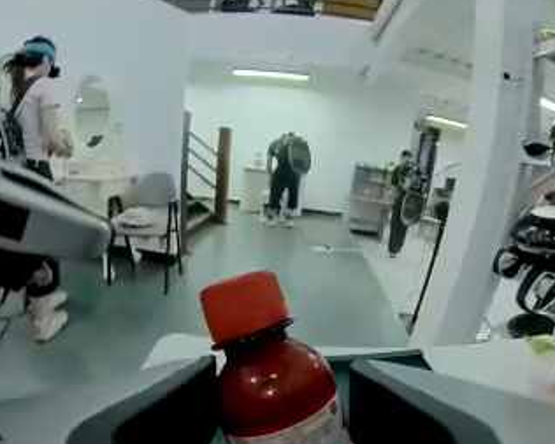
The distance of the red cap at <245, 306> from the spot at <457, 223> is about 1.29 m.
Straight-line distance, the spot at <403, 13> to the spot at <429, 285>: 2.49 m.
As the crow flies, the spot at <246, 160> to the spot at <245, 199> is 0.72 m.
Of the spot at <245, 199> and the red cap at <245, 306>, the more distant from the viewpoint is the spot at <245, 199>.
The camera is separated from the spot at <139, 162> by 2.14 m.
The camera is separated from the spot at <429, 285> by 1.25 m.
